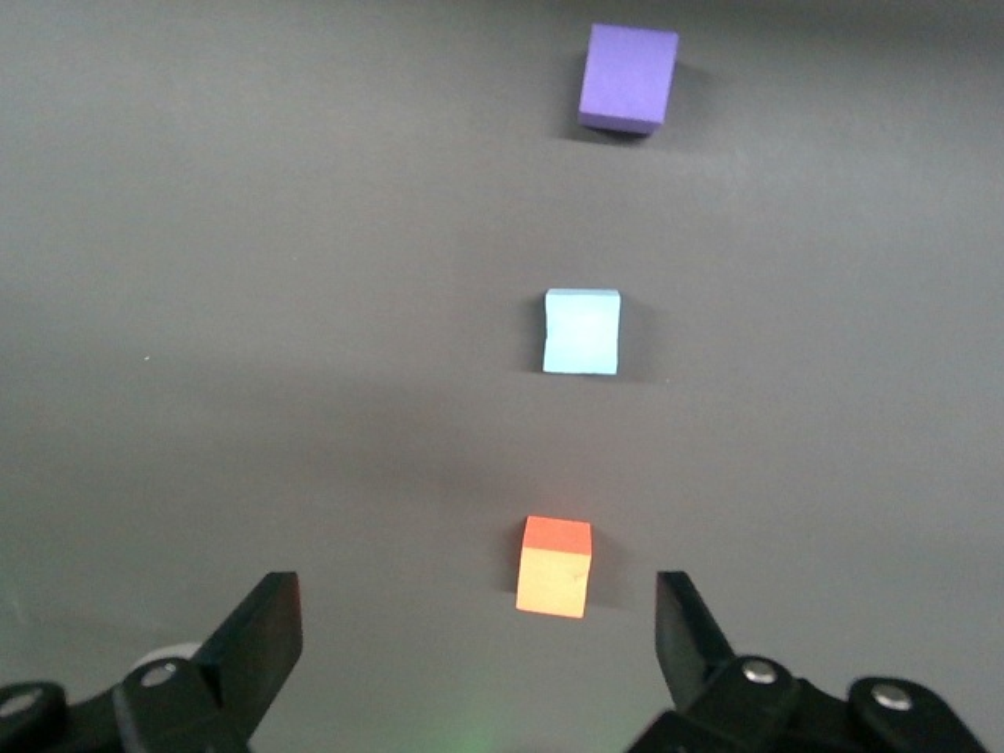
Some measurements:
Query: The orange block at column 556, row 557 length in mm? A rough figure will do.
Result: 85 millimeters
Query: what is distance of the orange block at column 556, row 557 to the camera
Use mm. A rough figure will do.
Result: 538 millimeters
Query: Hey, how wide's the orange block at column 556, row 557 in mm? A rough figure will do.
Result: 60 millimeters
